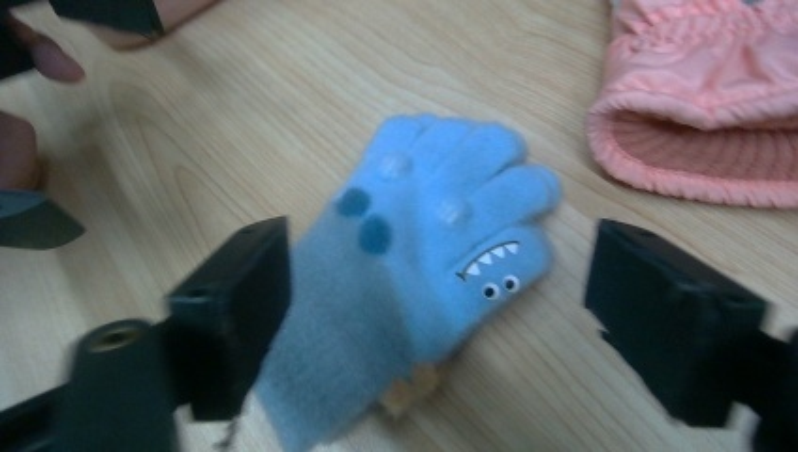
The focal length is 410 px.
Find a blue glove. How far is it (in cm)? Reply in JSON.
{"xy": [424, 255], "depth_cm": 15.2}
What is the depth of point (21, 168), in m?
0.194
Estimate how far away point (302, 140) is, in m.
0.200
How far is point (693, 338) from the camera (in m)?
0.065
